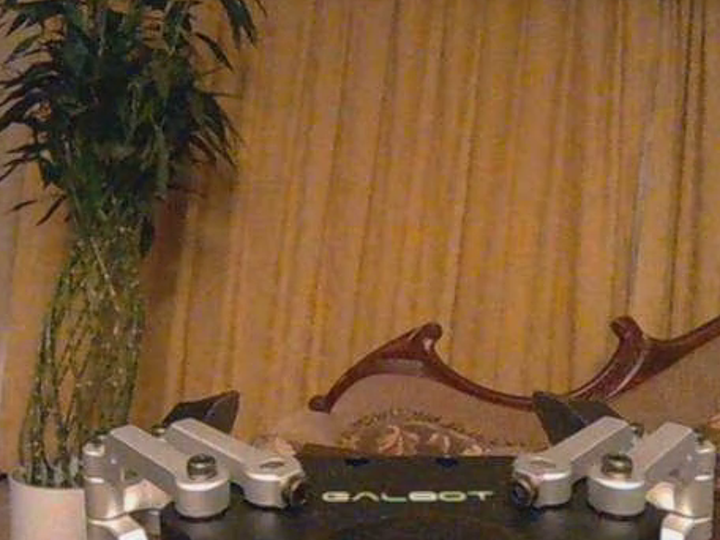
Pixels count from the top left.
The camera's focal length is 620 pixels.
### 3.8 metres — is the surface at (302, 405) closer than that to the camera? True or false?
True.

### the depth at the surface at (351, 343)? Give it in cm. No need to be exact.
That's 246 centimetres.

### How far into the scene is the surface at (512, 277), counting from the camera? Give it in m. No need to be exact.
Somewhere near 2.38 metres.

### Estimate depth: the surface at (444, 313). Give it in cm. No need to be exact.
Roughly 241 centimetres from the viewpoint.

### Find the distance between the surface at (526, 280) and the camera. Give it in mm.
About 2374 millimetres.

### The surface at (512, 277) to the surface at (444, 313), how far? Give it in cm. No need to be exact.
29 centimetres or so.

